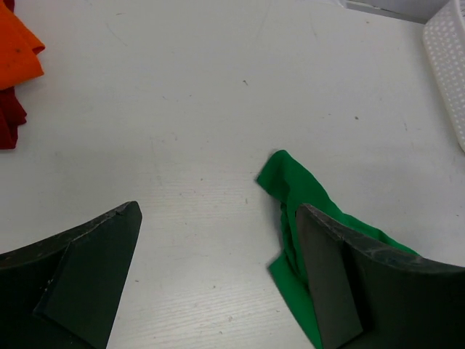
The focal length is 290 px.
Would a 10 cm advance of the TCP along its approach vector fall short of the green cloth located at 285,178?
yep
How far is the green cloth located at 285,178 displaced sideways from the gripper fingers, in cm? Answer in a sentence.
Compared with the fingertips, the green cloth located at 285,178 sits off to the side by 9 cm right.
